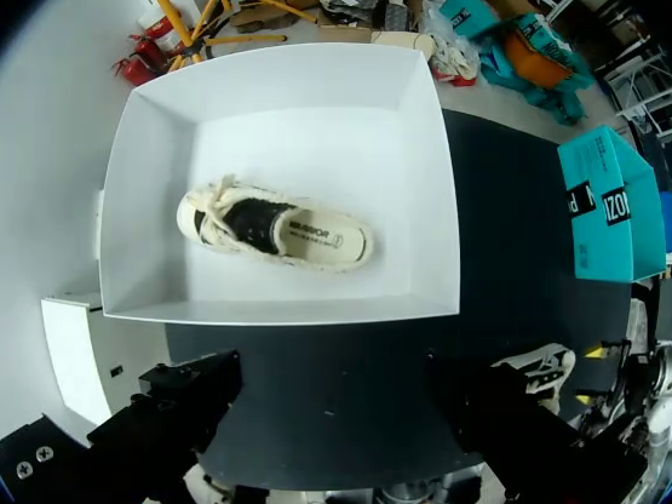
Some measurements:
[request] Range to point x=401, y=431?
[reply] 33.4 cm.
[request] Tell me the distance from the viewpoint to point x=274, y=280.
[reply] 34.1 cm.
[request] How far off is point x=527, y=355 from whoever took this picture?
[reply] 34.5 cm.
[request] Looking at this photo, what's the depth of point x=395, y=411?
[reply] 33.6 cm.
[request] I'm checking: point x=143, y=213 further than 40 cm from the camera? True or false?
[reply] False.
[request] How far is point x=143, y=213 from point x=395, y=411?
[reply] 47.6 cm.
